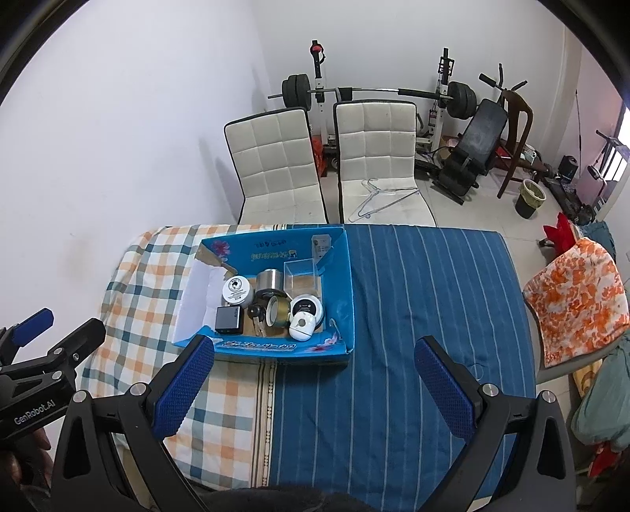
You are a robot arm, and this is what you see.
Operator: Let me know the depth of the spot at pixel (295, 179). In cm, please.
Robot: 114.5
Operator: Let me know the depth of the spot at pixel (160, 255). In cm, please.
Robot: 62.4
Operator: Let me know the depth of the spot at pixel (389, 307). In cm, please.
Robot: 48.4
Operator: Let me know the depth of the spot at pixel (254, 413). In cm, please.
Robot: 40.0
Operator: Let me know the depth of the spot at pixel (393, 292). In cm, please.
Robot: 50.0
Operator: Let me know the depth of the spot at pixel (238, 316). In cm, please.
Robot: 48.0
